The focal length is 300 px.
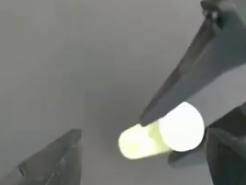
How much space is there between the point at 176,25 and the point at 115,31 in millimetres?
63

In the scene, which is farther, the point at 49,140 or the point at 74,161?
the point at 49,140

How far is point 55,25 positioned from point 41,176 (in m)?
0.201

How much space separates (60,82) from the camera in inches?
9.47

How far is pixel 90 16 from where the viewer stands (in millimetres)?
261

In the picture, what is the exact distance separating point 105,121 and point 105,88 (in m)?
0.027

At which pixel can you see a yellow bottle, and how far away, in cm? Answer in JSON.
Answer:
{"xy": [160, 135], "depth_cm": 17.0}

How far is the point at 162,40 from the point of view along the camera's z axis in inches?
10.98

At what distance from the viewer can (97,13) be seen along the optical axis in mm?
265

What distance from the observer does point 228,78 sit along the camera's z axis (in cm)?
29.2

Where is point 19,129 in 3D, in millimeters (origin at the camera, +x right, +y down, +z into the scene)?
(-78, 28, 223)

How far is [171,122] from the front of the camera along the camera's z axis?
6.58 inches

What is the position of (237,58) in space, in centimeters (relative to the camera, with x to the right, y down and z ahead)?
(5.4, -1.6, 14.3)

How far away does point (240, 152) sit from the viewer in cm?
8.4

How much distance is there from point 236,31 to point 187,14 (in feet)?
0.542

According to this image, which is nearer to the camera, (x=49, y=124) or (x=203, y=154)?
(x=203, y=154)

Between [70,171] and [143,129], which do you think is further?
[143,129]

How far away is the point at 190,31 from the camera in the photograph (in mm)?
290
